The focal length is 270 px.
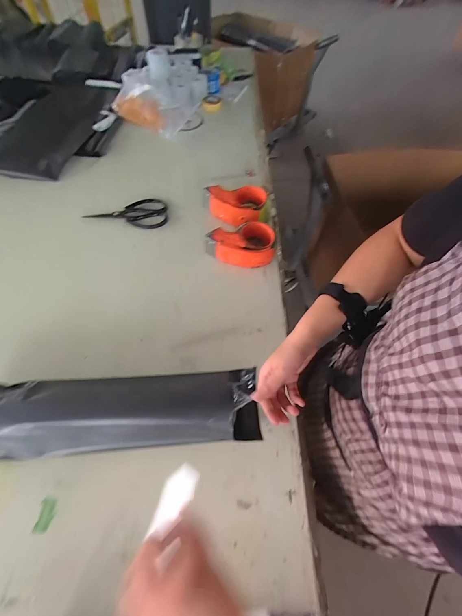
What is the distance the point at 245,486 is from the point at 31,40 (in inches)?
68.11

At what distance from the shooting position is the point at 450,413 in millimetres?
223

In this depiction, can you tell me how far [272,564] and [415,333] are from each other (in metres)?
0.381

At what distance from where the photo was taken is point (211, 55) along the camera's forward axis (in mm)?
1156

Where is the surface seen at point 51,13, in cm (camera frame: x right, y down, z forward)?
(-87.4, -143.3, 130.2)

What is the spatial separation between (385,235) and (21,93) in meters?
1.308

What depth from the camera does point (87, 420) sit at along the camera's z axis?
0.391m

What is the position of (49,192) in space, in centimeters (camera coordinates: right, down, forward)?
(-49.9, -31.9, 73.7)

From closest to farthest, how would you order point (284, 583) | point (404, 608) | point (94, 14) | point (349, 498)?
point (284, 583)
point (349, 498)
point (404, 608)
point (94, 14)

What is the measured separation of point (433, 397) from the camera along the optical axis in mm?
240

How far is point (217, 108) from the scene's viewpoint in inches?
40.44

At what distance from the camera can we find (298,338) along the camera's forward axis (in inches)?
15.58

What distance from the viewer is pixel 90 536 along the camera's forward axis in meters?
0.388

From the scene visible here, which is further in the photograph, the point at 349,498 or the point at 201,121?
the point at 201,121

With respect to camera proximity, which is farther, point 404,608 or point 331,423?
point 404,608

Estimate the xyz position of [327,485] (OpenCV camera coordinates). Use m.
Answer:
(0.178, 0.327, 0.493)

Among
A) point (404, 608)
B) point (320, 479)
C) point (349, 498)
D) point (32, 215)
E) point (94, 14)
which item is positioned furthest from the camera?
point (94, 14)

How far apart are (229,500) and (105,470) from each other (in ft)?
0.656

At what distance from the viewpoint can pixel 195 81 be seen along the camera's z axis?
1.009 meters

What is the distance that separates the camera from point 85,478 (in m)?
0.416

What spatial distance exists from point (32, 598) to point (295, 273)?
1.454 m

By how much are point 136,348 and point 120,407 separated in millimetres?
138

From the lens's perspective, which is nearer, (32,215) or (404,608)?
(32,215)
